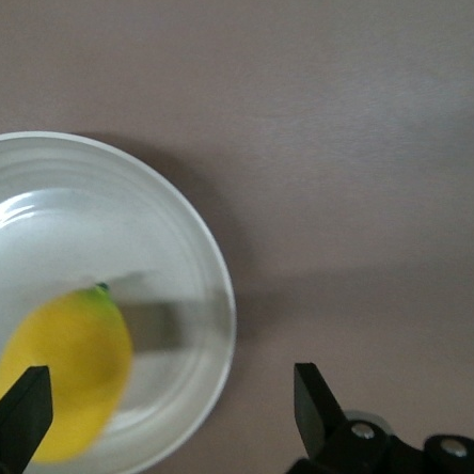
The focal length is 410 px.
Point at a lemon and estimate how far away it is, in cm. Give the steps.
Position in the image: (76, 334)
Edge pixels: (23, 320), (109, 417)
Apparent size = sqrt((109 - 23)^2 + (417 - 320)^2) = 130 px
Physical size: about 6.4 cm
Depth = focal length * physical size / apparent size = 410 * 6.4 / 130 = 20.2 cm
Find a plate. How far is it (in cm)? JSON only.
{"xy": [21, 218], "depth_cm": 23.0}
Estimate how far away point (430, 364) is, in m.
0.24
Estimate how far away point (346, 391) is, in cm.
24.7
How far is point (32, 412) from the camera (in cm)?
13.1
